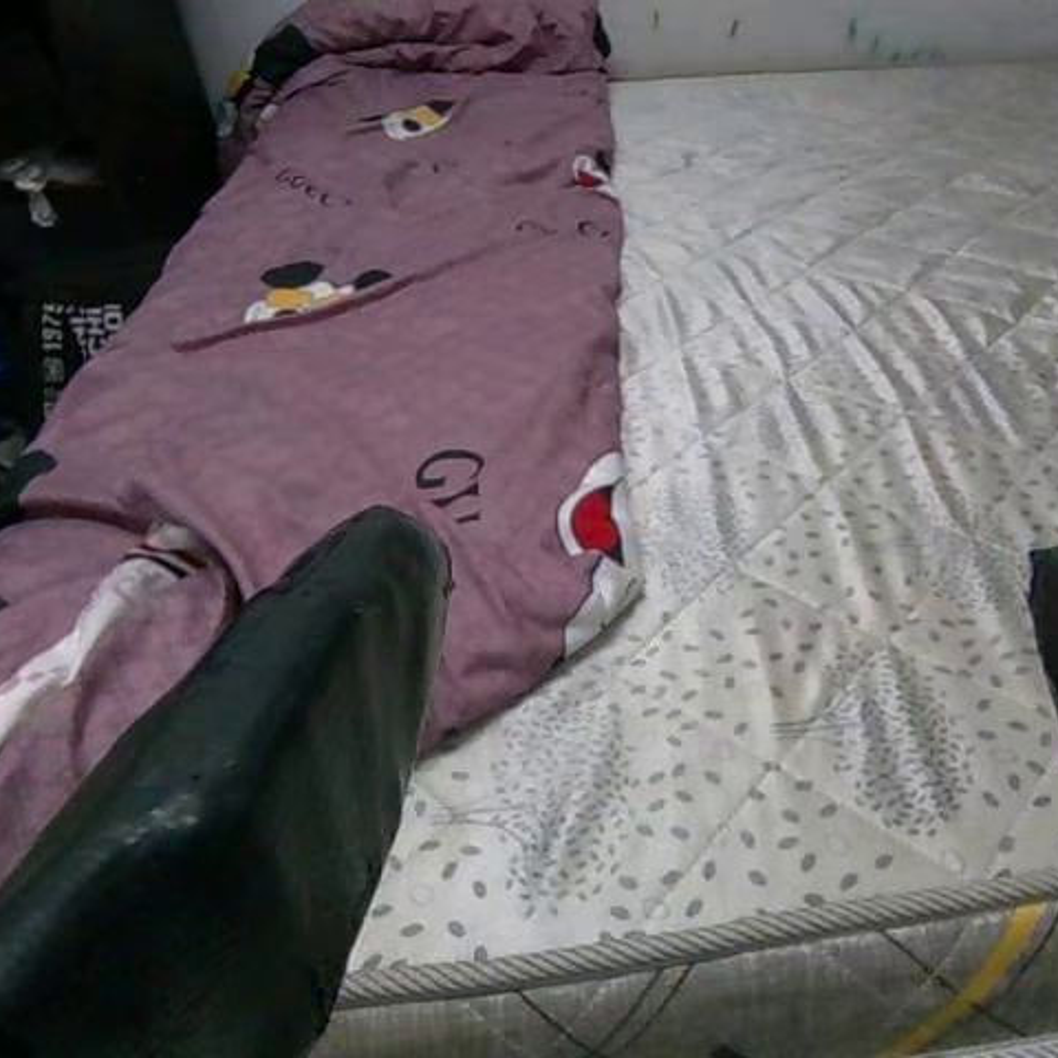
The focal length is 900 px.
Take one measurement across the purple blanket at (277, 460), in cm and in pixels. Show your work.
Physical size: about 40.5 cm
Endpoints: (25, 460), (620, 460)
Size in pixels = 620 - 25 = 595 px
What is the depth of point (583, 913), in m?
0.36
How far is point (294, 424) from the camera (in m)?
0.62
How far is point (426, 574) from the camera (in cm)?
9.3
